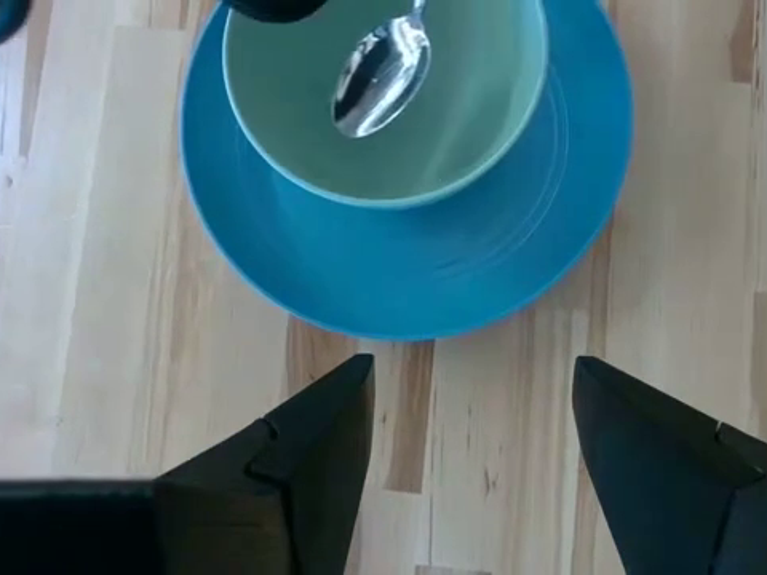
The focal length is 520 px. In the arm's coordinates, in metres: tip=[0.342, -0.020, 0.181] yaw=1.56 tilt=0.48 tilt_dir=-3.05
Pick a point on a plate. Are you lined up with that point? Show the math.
Plate: pixel (401, 272)
Where the gripper would land: (474, 366)
Error right in the image ≈ -0.041 m
Error up in the image ≈ 0.055 m
Image right, in the arm's axes = (cos(yaw), sin(yaw)) = (cos(1.56), sin(1.56)) = (0.011, 1.000)
Image up, in the arm's axes = (-sin(yaw), cos(yaw)) = (-1.000, 0.011)
Move = error right × image right + error up × image up = -0.041 × (0.011, 1.000) + 0.055 × (-1.000, 0.011) = (-0.055, -0.040) m
Goal = tip + move = (0.342, -0.020) + (-0.055, -0.040) = (0.287, -0.060) m
Length of the move = √((-0.055)² + (-0.040)²) = 0.068 m
Lined up (within 0.02 m)? 0.068 ≥ 0.02, so no
